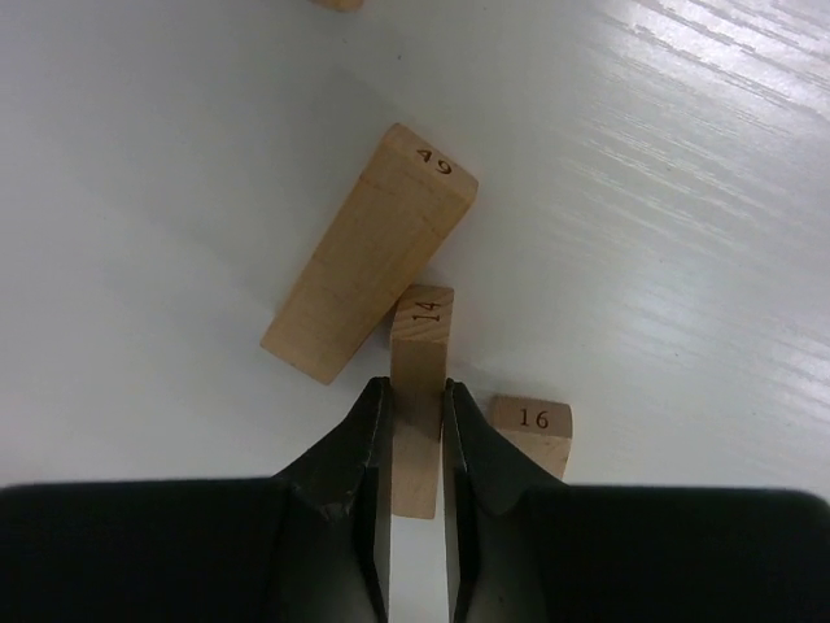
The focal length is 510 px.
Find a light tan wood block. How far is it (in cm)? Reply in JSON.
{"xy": [410, 195], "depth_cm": 11.5}
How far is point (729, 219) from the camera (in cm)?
11.8
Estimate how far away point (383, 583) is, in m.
0.092
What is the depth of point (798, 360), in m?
0.136
